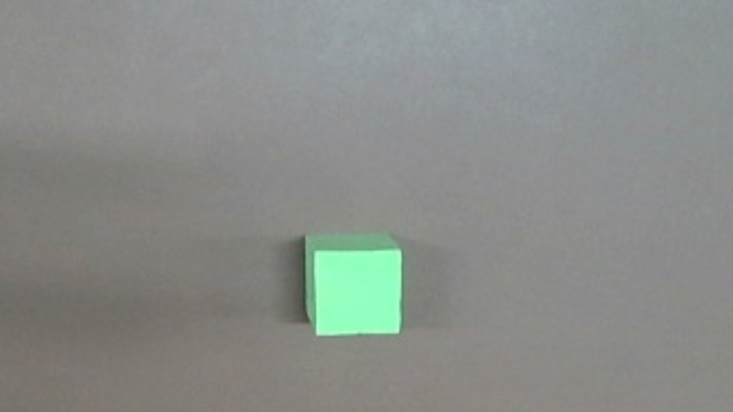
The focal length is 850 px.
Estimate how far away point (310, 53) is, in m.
0.58
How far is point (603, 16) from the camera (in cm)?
58.5
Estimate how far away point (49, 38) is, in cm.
57.4
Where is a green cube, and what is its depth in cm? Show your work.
Position in the image: (352, 269)
Edge pixels: (353, 234), (353, 334)
Span in the image = 334 - 234 = 100 px
Actual span ≈ 7.1 cm
Distance from the camera = focal length * actual span / span in the image = 850 * 7.1 / 100 = 60.4 cm
